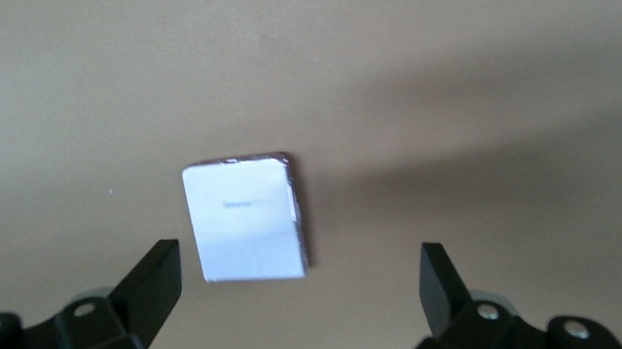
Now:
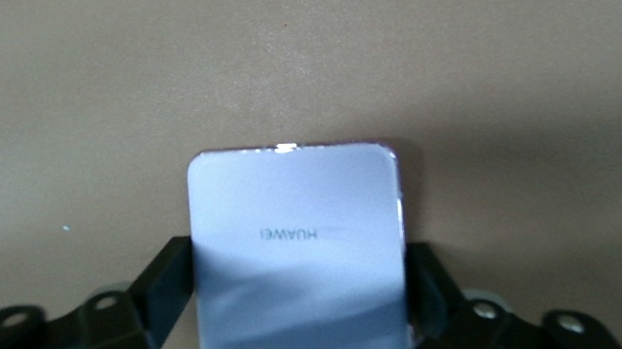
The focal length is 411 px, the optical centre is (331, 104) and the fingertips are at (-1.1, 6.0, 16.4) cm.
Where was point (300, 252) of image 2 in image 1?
[244, 214]
